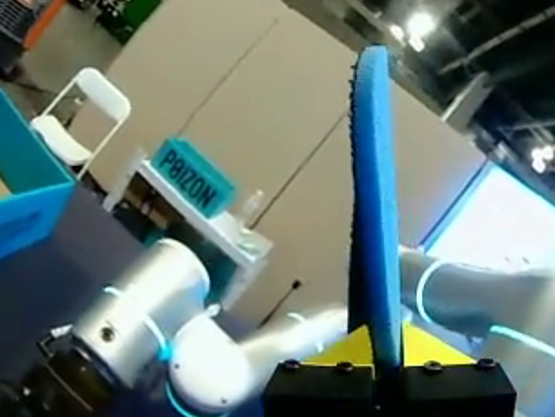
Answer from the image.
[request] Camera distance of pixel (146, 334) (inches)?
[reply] About 15.8 inches from the camera.
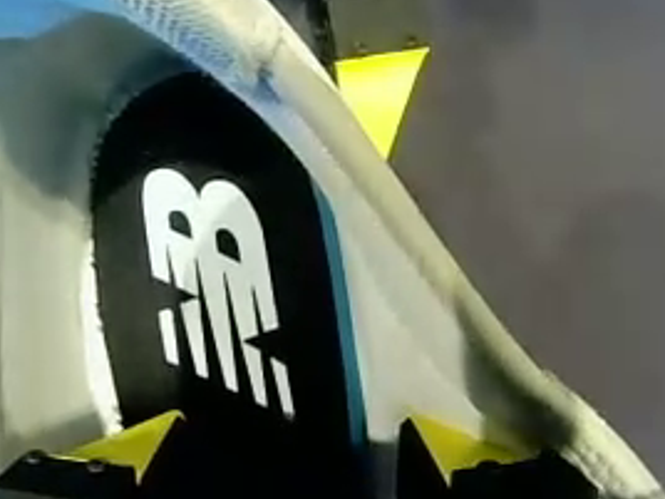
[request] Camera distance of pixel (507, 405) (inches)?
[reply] About 3.9 inches from the camera.
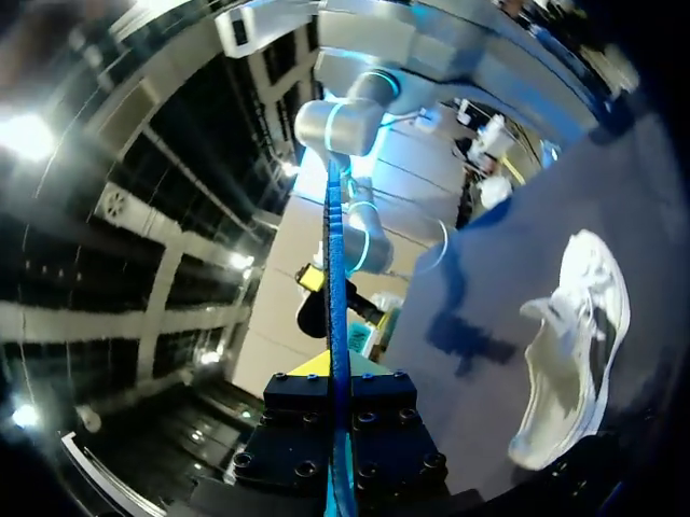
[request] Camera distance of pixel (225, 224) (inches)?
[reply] About 232.1 inches from the camera.
